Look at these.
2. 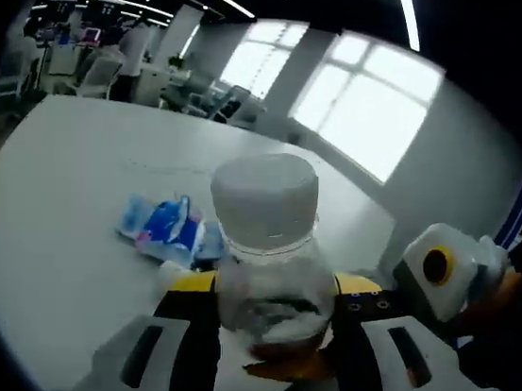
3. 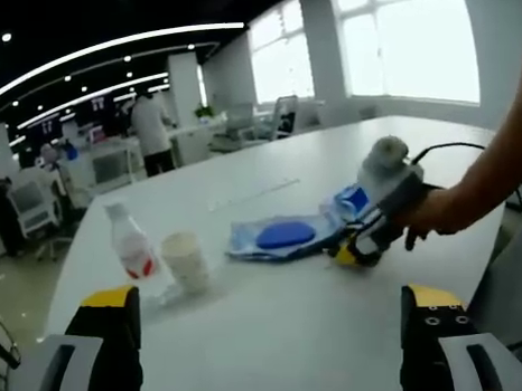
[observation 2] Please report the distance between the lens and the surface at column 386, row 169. Approx. 197 centimeters
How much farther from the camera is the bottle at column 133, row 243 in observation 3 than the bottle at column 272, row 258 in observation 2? 21 centimeters
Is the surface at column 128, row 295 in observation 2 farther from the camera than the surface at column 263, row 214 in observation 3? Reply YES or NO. NO
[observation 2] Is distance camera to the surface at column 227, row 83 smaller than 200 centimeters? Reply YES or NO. NO
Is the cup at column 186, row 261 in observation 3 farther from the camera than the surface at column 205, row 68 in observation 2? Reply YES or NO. NO
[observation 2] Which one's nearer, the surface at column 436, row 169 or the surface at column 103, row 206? The surface at column 103, row 206
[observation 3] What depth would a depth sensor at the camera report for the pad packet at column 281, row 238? Approx. 43 centimeters
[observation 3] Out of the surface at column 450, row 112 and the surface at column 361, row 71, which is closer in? The surface at column 450, row 112
